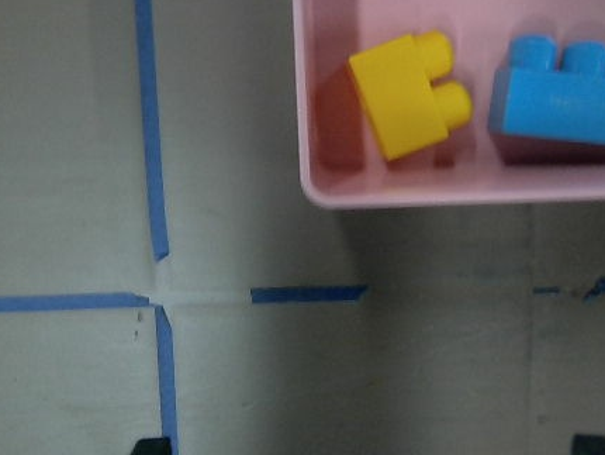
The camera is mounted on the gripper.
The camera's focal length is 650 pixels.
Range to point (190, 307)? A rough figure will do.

42 cm

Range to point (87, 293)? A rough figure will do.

42 cm

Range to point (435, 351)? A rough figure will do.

42 cm

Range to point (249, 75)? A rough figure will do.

40 cm

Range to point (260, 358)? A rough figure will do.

43 cm

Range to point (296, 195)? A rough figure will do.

41 cm

